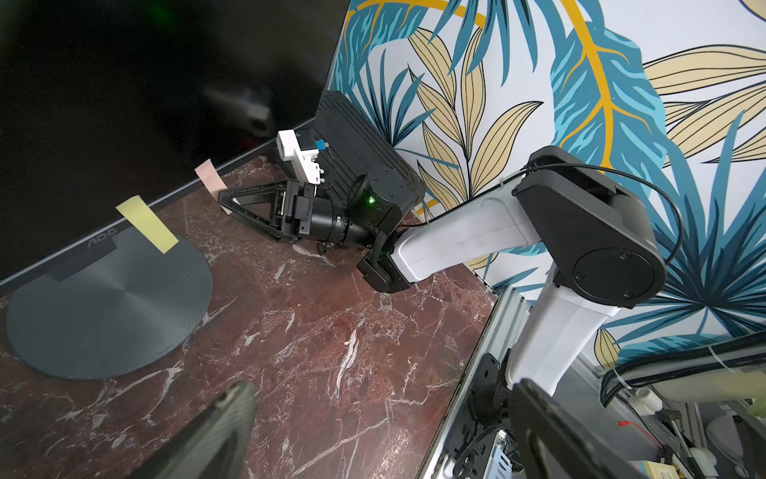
Estimate how far the yellow sticky note at (146, 224) sits to the left or right of the gripper tips. (in centimeters) -> 23.4 cm to the left to line up with the yellow sticky note at (146, 224).
Sideways adjustment for the pink sticky note at (210, 176)? (in centimeters) -> Around 19.9 cm to the left.
If the gripper moves 9.2 cm in the direction it points, is it still short of the yellow sticky note at (146, 224), or not? Yes or no? -> Yes.
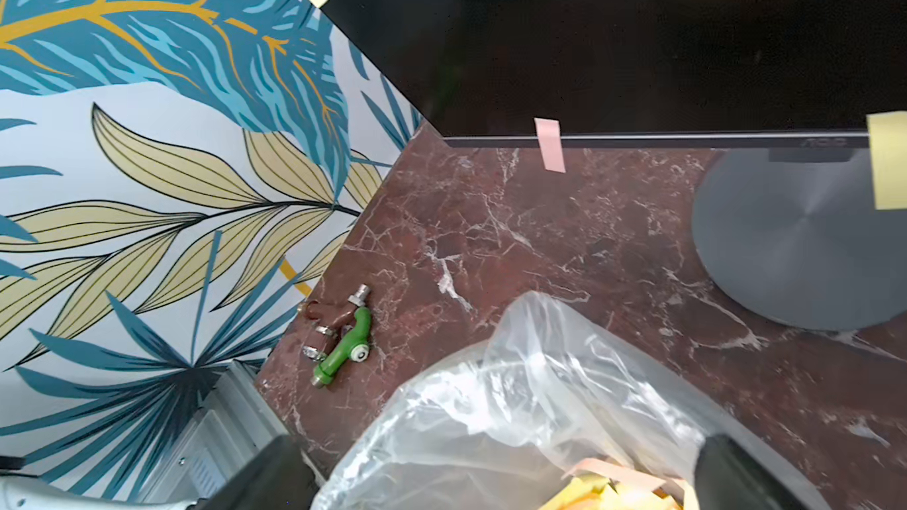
Estimate how far the yellow note at (892, 159) sits to the left or right of the gripper tips. (in centimeters) -> 23.6 cm to the right to line up with the yellow note at (892, 159).
Sideways adjustment for the pink note at (551, 145)? (in centimeters) -> Around 4.3 cm to the right.
If the gripper moves 20 cm in the direction it points, is it still short of the pink note at (551, 145), or not? Yes or no? -> Yes.
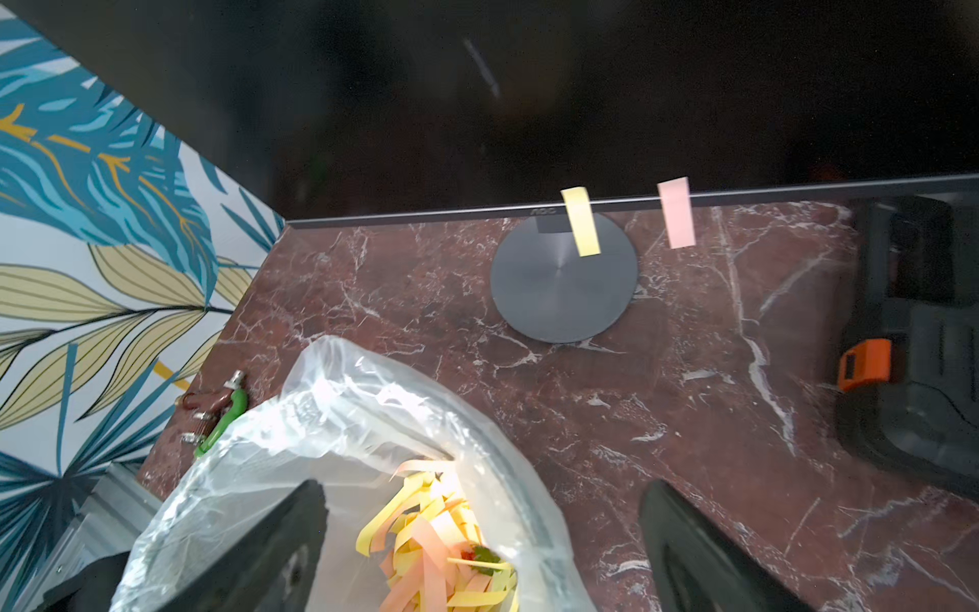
Estimate how far the yellow note at (580, 223) sits to the left or right of the gripper tips. (in centimeters) -> 8.9 cm to the right to line up with the yellow note at (580, 223).
If the gripper moves 10 cm in the direction it points, is it still short of the yellow note at (580, 223), or not? Yes or no? -> Yes.
